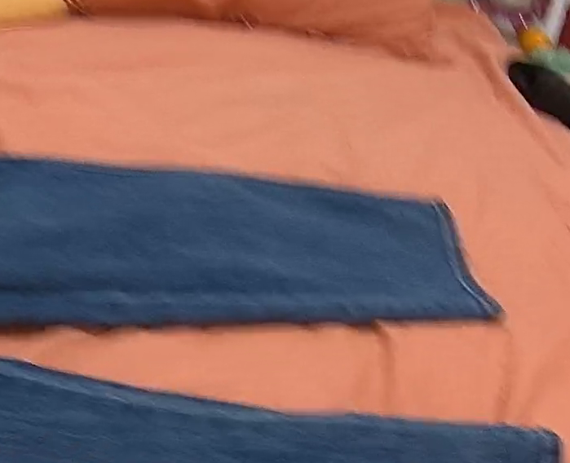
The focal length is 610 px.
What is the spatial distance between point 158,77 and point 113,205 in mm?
275

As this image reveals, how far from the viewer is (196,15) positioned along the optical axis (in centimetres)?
90.1

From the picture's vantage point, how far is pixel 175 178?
1.777ft

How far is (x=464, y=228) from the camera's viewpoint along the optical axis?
562 mm

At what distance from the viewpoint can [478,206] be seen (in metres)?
0.600

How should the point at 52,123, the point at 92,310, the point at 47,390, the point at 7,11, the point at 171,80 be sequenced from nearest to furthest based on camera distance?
the point at 47,390 < the point at 92,310 < the point at 52,123 < the point at 171,80 < the point at 7,11

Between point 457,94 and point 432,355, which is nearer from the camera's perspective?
point 432,355

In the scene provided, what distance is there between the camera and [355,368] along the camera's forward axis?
405mm

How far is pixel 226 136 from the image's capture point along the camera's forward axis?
62.3cm

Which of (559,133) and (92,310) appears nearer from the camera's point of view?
(92,310)

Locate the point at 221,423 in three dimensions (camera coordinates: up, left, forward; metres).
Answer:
(-0.113, 0.038, 0.343)

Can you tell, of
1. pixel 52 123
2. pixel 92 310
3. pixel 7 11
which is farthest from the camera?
pixel 7 11

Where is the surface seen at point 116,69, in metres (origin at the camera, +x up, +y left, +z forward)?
(0.208, 0.210, 0.723)

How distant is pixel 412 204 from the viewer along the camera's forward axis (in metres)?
0.566

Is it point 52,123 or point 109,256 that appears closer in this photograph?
point 109,256

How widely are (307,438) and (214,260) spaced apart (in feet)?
0.556

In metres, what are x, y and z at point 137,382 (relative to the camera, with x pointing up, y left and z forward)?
(-0.093, 0.094, 0.366)

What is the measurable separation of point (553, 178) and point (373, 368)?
1.380 feet

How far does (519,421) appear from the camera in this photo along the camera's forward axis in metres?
0.379

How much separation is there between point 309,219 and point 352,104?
0.270 metres

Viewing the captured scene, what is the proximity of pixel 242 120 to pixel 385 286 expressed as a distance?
278 millimetres

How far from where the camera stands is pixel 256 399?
0.371 m

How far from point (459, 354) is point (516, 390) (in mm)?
51
